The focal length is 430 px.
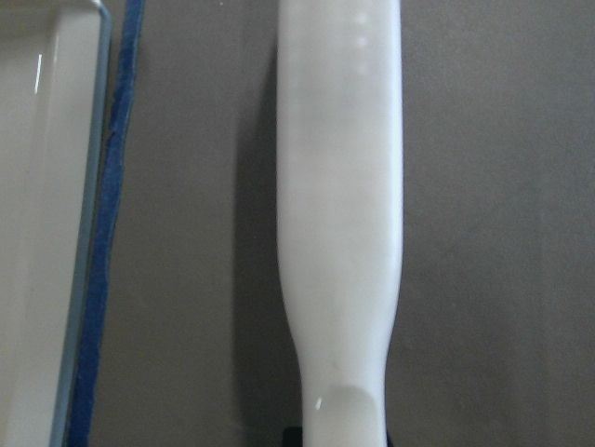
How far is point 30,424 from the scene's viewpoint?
0.189 m

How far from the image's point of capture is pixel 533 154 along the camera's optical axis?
0.202 meters

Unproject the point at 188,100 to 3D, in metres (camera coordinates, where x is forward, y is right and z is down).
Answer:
(0.209, -0.054, -0.059)

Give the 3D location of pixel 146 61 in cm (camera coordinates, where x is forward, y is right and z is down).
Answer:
(21.2, -7.5, -7.9)

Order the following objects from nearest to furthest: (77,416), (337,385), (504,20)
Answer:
(337,385), (77,416), (504,20)

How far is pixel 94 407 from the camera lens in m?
0.191

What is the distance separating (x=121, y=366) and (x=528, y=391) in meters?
0.181

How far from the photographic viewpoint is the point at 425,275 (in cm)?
19.6

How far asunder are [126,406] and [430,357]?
0.137 m

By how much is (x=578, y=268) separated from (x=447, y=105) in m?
0.095

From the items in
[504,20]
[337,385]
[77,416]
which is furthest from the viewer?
[504,20]

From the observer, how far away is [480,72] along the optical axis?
0.207 m

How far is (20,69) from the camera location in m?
0.213

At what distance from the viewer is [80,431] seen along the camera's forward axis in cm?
18.9

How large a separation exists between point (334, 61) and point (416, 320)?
4.58 inches

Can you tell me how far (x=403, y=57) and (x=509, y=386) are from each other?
6.27 inches

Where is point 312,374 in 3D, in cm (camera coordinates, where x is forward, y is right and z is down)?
(13.4, 0.4, 4.8)

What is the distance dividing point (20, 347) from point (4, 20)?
0.162 meters

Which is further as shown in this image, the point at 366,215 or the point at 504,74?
the point at 504,74

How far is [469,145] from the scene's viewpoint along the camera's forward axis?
0.665ft

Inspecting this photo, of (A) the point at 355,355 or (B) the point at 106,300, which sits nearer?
(A) the point at 355,355

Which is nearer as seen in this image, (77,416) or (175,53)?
(77,416)

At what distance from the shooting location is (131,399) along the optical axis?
0.626ft
